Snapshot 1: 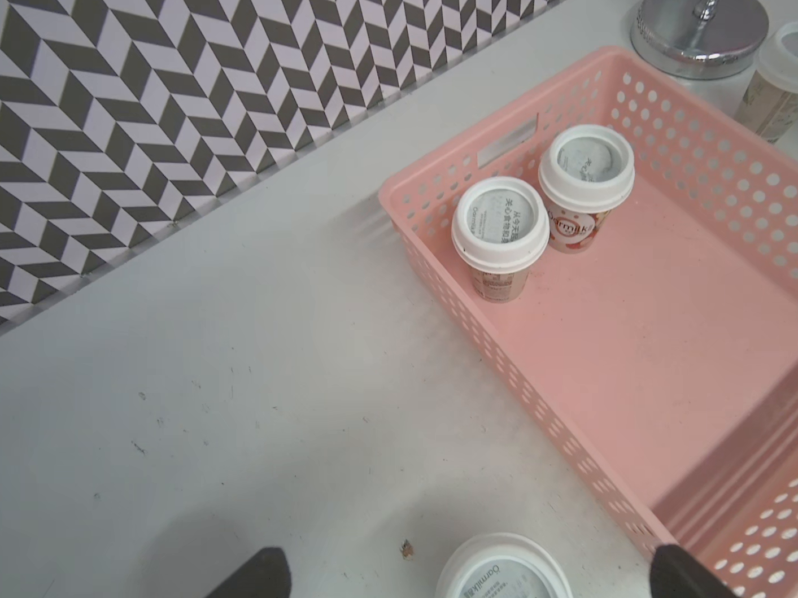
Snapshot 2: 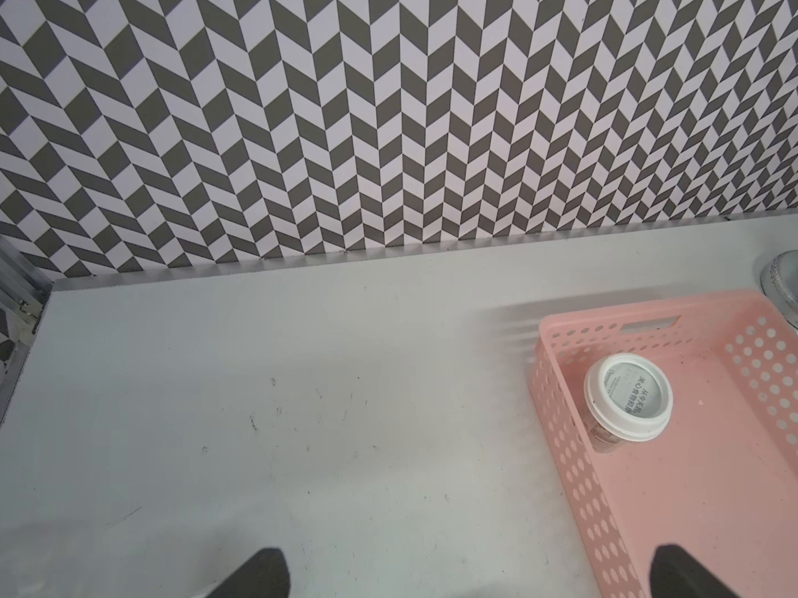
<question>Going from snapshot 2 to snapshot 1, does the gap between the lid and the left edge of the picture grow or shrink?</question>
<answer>Shrink</answer>
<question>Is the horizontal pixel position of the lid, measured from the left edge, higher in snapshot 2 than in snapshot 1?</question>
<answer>Yes</answer>
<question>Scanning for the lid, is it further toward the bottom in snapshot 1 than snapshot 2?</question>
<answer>No</answer>
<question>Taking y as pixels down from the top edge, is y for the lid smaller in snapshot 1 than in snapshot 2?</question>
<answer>Yes</answer>
